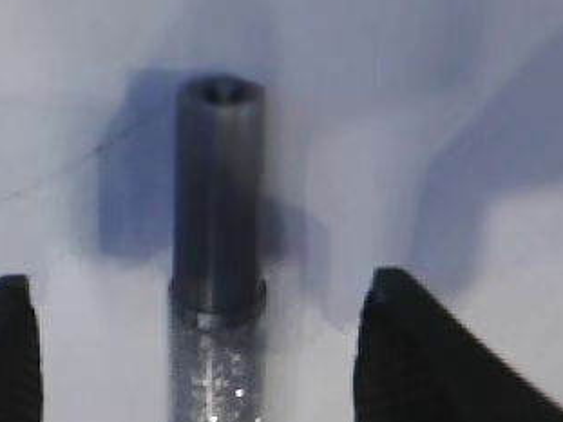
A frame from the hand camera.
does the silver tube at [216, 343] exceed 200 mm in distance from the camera No.
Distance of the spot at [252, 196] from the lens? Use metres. About 0.115 m from the camera.
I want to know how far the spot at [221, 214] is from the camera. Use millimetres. Roughly 115 mm.
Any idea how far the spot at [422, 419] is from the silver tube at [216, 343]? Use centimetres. Around 3.6 cm, point to point.
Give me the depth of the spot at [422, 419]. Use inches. I'd estimate 3.8 in.
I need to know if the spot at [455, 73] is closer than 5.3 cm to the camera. No.
